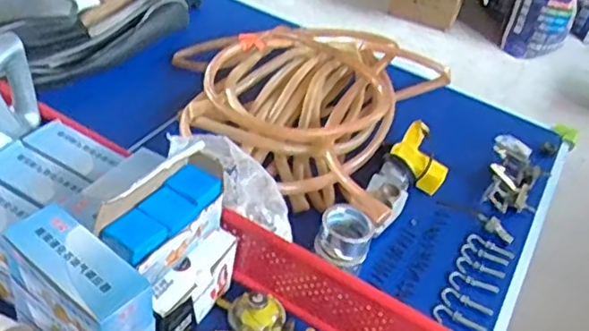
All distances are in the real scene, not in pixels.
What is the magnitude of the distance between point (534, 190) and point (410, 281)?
1.286 ft

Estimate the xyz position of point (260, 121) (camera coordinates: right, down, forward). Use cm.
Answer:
(-6.8, -9.0, 128.0)

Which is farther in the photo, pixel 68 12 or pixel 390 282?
pixel 68 12

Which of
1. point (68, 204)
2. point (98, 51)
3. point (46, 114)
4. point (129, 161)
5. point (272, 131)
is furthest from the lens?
point (98, 51)

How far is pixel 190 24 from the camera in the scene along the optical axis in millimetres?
1691

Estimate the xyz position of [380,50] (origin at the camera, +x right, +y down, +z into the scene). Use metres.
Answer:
(0.224, -0.298, 1.636)

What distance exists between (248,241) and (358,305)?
19.3 cm

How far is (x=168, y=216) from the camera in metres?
0.854

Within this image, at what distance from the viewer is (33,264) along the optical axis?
2.391 feet

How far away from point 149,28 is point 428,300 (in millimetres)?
948

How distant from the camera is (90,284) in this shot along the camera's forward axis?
71.2 cm

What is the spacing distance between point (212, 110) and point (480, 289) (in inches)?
24.38

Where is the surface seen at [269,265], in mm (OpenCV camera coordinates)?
(-38, 154, 975)

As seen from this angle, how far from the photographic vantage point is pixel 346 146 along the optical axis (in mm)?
1290

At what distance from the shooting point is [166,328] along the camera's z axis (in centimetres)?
86.6

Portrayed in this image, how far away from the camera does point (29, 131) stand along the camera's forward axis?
1.032m

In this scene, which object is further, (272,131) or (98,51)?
(98,51)

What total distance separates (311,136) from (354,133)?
0.123 meters

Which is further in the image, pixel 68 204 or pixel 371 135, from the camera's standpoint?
pixel 371 135

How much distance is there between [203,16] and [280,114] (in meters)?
0.550

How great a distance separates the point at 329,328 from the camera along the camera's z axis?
3.183ft

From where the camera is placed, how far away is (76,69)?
1409 mm

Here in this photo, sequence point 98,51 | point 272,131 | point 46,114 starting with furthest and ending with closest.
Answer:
point 98,51
point 272,131
point 46,114
